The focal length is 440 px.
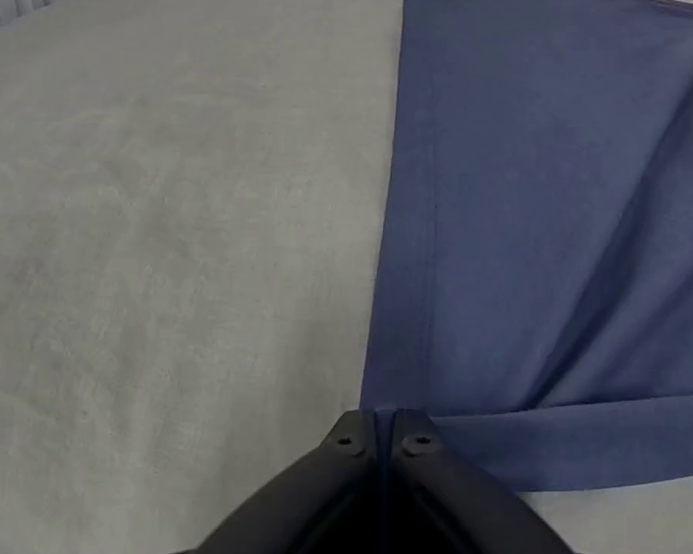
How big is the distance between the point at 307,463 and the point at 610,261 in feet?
0.444

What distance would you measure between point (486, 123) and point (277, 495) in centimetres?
19.4

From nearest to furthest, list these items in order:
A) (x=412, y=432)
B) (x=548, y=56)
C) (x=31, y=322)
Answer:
(x=412, y=432) < (x=31, y=322) < (x=548, y=56)

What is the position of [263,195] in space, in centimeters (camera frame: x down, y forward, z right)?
(-3.5, 18.5, -3.6)

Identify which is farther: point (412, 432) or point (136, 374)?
point (136, 374)

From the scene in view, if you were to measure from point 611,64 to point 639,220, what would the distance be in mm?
149

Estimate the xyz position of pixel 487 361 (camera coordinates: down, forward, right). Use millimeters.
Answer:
(28, 136, 45)

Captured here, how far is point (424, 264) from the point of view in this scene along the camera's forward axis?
0.158 m

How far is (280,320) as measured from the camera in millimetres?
148

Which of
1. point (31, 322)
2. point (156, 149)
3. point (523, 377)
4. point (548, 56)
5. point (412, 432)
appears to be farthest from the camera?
point (548, 56)

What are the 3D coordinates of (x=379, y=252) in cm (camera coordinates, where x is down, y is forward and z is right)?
(-0.9, 16.2, 1.2)

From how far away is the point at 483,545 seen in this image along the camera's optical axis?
60 millimetres

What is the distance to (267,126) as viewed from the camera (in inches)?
8.51

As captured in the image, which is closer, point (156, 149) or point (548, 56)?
point (156, 149)

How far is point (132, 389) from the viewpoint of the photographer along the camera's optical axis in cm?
13.5

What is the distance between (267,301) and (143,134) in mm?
143

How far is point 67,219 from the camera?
186 millimetres

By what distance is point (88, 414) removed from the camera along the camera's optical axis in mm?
130

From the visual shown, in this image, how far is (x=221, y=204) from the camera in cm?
18.3

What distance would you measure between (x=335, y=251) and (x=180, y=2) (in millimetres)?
393

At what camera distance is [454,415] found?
0.127m

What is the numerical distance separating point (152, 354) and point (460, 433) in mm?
104

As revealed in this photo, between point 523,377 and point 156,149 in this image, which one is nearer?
point 523,377
